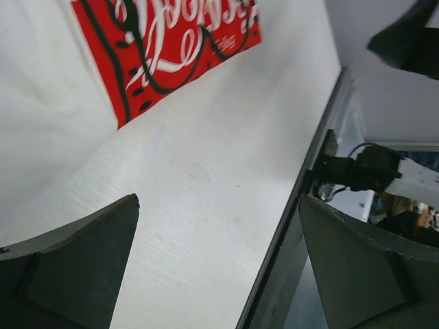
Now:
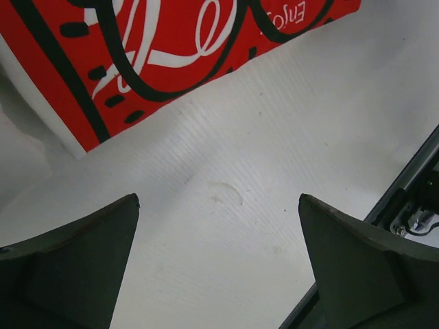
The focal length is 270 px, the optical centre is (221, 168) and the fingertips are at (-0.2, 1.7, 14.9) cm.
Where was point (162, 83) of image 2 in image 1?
[164, 81]
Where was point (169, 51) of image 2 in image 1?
[168, 61]
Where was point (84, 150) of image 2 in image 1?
[117, 127]
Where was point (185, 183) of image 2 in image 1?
[171, 163]
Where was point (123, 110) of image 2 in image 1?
[140, 99]
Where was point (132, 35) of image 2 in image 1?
[150, 50]
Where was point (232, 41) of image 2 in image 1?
[199, 57]
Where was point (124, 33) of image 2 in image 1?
[146, 48]
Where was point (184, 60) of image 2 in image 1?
[175, 67]
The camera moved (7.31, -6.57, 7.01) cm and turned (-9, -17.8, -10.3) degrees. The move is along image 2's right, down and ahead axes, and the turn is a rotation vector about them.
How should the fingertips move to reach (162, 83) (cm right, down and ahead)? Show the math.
In image 1: (164, 81)
Lens distortion: small
Without the rotation = (164, 81) rotated by (9, 17.8, 10.3) degrees = (269, 30)
Disparity in x = 269 - 162 = 107 px
Pixels from centre = 269 - 221 = 48 px
Depth = (focal length × move right - pixels from centre × move ahead) / disparity = (270 × 7.31 - 48 × 7.01) / 107 = (1973.7 - 336.48) / 107 = 1637.22 / 107 = 15.3 cm
Right of the camera = (x - centre x) × depth / focal length = (162 - 221) × 15.3 / 270 = -3.3 cm
Down from the camera = (y - centre y) × depth / focal length = (83 - 168) × 15.3 / 270 = -4.8 cm
Offset = (right, down, depth) - fingertips = (-3.3, -4.8, 15.3) - (-0.2, 1.7, 14.9) = (-3.1, -6.5, 0.4) cm
If I closed now, would that point be between the fingertips? no
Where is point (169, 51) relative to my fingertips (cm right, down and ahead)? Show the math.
In image 1: (168, 61)
Lens distortion: small
Without the rotation = (168, 61) rotated by (9, 17.8, 10.3) degrees = (277, 8)
Disparity in x = 277 - 169 = 108 px
Pixels from centre = 277 - 221 = 56 px
Depth = (focal length × move right - pixels from centre × move ahead) / disparity = (270 × 7.31 - 56 × 7.01) / 108 = (1973.7 - 392.56) / 108 = 1581.14 / 108 = 14.6 cm
Right of the camera = (x - centre x) × depth / focal length = (169 - 221) × 14.6 / 270 = -2.8 cm
Down from the camera = (y - centre y) × depth / focal length = (51 - 168) × 14.6 / 270 = -6.3 cm
Offset = (right, down, depth) - fingertips = (-2.8, -6.3, 14.6) - (-0.2, 1.7, 14.9) = (-2.6, -8.0, -0.3) cm
If I closed now, would that point be between the fingertips? no
